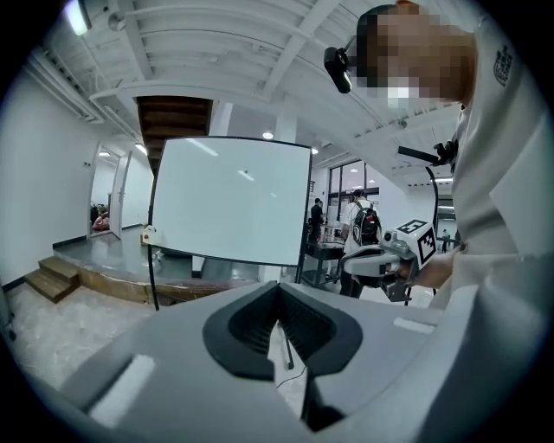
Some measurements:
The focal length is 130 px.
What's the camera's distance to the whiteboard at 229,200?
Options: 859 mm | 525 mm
859 mm
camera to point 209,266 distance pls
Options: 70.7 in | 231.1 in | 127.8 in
70.7 in
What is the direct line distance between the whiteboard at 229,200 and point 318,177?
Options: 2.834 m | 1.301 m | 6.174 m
6.174 m
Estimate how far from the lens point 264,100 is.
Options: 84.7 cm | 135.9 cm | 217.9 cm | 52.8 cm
135.9 cm
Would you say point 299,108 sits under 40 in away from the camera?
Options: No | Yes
No
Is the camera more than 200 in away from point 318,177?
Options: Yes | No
Yes
